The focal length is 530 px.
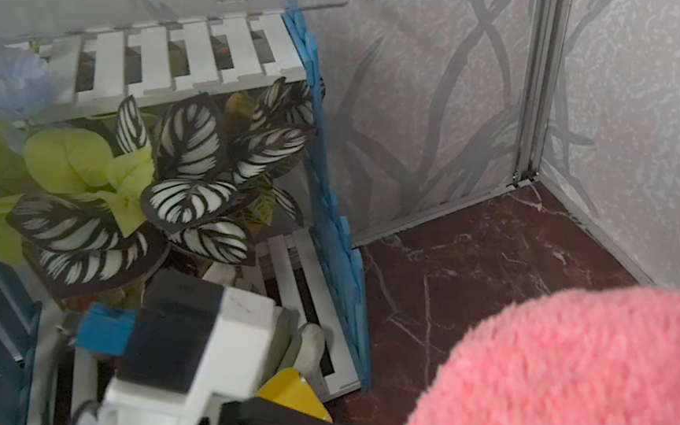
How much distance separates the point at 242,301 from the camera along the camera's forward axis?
216 mm

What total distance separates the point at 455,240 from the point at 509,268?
7.9 cm

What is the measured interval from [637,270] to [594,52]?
0.267 meters

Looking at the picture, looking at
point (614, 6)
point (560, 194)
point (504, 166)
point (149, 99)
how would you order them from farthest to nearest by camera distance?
point (504, 166) > point (560, 194) > point (614, 6) > point (149, 99)

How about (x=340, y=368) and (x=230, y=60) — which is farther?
(x=340, y=368)

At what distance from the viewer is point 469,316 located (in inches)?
23.33

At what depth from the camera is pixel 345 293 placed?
1.726ft

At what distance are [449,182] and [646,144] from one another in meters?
0.292

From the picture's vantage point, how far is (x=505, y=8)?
2.048 ft

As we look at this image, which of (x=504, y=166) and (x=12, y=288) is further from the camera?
(x=504, y=166)

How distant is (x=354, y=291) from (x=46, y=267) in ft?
0.677

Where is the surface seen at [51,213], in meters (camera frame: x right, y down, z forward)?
(-0.157, -0.002, 0.355)

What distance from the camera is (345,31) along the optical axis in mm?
584

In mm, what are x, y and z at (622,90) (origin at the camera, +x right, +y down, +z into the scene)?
(340, -138, 573)

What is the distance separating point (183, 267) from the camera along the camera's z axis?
411mm

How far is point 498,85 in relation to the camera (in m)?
0.694

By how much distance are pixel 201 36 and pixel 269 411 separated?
0.313 meters

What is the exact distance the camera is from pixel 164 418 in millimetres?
212

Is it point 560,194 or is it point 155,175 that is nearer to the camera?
point 155,175

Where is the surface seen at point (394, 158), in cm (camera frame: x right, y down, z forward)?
(7.7, -6.9, 71.3)

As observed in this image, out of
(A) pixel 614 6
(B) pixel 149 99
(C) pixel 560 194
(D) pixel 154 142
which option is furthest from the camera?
(C) pixel 560 194

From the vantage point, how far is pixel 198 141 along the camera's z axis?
1.255ft

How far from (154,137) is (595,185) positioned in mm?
547
